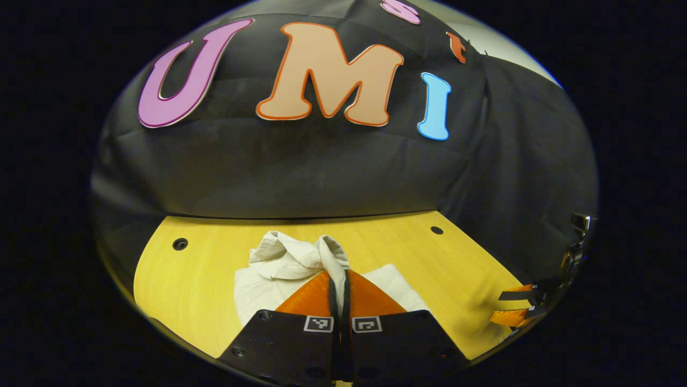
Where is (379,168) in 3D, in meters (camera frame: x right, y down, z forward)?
(0.101, -0.092, 0.464)

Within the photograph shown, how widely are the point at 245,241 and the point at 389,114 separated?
52.4 cm

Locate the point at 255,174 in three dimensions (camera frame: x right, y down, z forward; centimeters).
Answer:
(-20.7, -6.2, 36.3)

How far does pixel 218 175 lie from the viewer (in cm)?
32.3

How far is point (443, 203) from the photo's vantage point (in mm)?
689

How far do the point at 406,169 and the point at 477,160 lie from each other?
457 millimetres

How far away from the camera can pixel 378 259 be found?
0.404 m

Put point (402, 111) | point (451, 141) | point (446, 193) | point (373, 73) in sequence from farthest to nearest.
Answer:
point (446, 193) → point (451, 141) → point (402, 111) → point (373, 73)

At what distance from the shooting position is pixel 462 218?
74.7cm

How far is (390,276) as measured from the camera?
0.337 meters

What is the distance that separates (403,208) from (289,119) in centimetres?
50.4

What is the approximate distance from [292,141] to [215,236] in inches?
13.79

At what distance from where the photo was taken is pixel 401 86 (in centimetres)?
34.0

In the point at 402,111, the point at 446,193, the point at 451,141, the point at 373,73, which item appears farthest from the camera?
the point at 446,193

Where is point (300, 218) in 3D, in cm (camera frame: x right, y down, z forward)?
(-13.0, 7.2, 51.3)

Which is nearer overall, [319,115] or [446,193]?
[319,115]

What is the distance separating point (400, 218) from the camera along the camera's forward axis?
60.7cm

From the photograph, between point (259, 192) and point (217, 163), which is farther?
point (259, 192)

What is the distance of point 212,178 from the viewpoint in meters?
0.320

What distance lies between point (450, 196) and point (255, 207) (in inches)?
30.24

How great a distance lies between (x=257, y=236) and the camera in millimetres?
410

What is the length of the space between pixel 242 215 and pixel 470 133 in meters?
0.880
